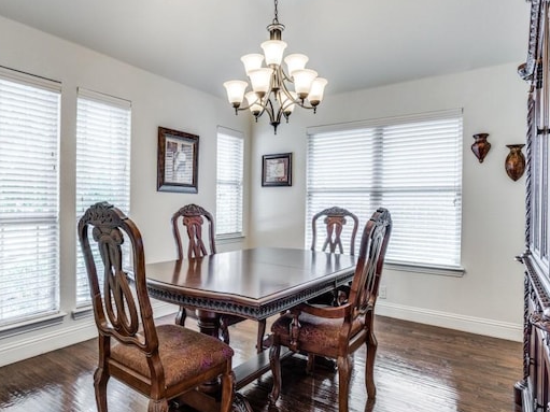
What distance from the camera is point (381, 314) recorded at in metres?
4.18

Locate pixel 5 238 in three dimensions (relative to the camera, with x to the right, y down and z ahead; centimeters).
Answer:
(-205, 25, 264)

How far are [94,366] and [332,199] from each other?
309 centimetres

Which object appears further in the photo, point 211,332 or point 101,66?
point 101,66

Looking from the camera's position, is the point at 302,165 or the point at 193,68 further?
the point at 302,165

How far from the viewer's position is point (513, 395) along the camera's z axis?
2.44m

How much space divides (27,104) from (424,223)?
12.7 feet

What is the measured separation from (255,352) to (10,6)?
3.21 meters

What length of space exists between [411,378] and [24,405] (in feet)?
8.41

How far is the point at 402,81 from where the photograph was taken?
408 centimetres

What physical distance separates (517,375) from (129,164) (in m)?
3.68

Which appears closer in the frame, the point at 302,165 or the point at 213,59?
the point at 213,59

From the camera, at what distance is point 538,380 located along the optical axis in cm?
160

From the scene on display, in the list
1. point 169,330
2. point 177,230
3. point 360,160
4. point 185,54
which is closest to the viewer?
point 169,330

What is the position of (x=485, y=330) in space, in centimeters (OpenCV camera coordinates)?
(201, 120, 364)

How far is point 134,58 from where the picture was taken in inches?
136

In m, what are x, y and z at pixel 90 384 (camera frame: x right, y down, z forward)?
(-1.26, 1.22, 2.39)

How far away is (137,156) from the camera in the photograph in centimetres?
362

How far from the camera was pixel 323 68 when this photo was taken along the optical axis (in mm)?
4075

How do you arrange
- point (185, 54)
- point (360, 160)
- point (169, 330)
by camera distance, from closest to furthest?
point (169, 330) < point (185, 54) < point (360, 160)

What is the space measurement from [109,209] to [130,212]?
2247 millimetres

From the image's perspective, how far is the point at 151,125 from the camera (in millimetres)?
3768

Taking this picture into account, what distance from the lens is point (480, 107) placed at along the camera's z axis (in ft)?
12.2
